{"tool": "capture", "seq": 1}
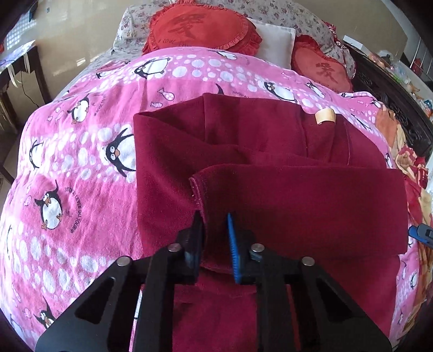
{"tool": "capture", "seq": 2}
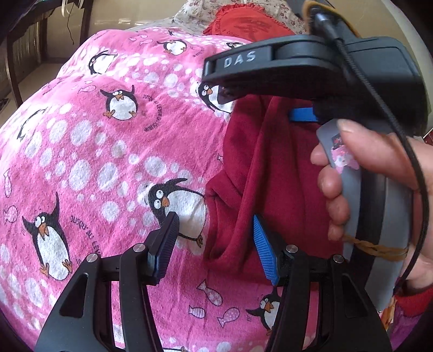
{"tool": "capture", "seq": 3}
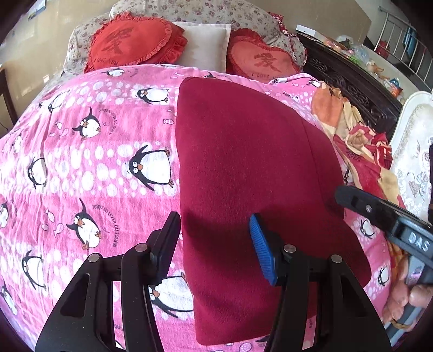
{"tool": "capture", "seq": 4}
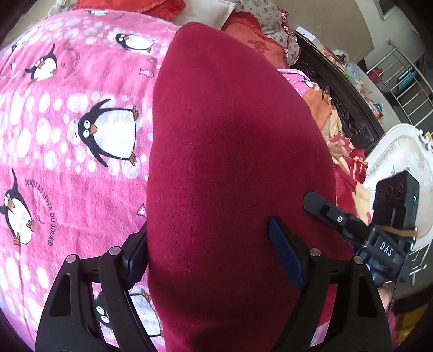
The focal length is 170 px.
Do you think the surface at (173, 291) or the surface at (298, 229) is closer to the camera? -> The surface at (173, 291)
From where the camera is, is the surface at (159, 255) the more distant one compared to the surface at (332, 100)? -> No
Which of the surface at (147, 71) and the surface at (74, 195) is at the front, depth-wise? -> The surface at (74, 195)
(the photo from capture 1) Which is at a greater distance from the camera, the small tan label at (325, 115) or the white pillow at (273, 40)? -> The white pillow
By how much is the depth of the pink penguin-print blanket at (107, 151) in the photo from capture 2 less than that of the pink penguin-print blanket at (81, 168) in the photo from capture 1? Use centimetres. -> 2.8 cm
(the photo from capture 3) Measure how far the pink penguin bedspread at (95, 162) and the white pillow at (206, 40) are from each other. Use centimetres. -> 63.6 cm
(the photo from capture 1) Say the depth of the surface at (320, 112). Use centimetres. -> 16.0 cm
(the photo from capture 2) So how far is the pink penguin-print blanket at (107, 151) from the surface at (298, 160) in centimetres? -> 18.3 cm
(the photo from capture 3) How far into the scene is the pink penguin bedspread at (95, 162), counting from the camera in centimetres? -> 16.4 cm
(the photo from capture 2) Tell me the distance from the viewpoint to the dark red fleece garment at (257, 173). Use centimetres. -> 13.3 cm
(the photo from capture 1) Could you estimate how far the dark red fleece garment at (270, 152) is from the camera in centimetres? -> 15.1 cm
